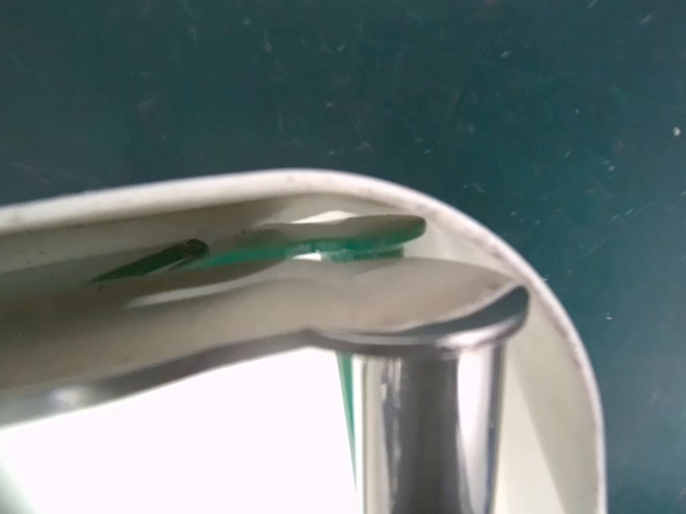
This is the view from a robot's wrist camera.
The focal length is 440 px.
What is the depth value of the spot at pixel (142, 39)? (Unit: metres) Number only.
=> 0.143
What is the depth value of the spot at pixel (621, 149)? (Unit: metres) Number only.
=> 0.136
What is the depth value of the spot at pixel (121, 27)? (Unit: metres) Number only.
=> 0.144
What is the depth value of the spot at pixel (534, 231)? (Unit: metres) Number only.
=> 0.142
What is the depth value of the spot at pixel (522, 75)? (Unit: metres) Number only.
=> 0.135
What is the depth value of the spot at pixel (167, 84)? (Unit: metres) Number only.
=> 0.145
